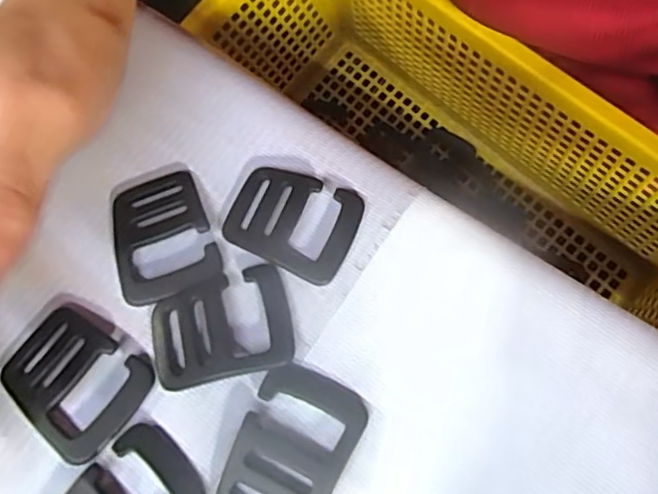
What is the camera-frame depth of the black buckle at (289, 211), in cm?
21.0
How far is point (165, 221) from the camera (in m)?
0.207
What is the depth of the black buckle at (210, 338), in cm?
19.5
